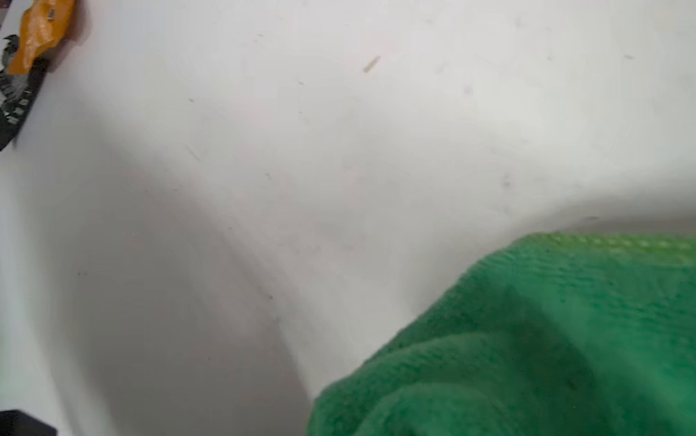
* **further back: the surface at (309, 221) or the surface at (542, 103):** the surface at (309, 221)
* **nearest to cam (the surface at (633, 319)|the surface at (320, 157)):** the surface at (633, 319)
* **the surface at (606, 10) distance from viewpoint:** 4.5 in
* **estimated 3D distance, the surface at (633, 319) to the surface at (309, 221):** 4.4 in
